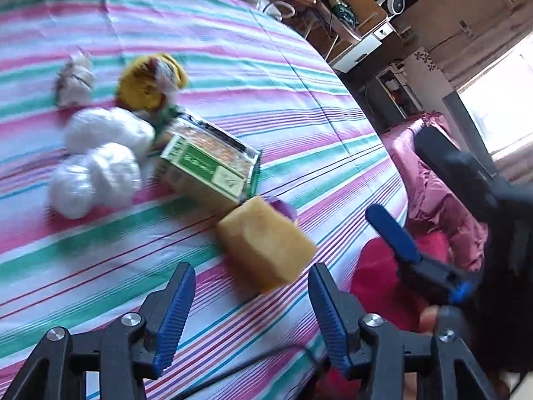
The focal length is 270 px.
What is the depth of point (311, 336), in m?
0.230
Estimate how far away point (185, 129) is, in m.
0.227
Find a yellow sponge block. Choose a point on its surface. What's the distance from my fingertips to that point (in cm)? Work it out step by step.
Where the fingertips would meet: at (250, 266), depth ≈ 13.1 cm
Yellow sponge block: at (265, 245), depth ≈ 18.1 cm
Ahead = object depth - fingertip depth = 18.1 - 13.1 = 5.0 cm
Right of the fingertips ≈ 1.0 cm
Down from the fingertips ≈ -0.1 cm
Total distance = √(ahead² + right² + down²) = √(5.0² + 1.0² + (-0.1)²) = 5.1 cm
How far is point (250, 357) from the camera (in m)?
0.188
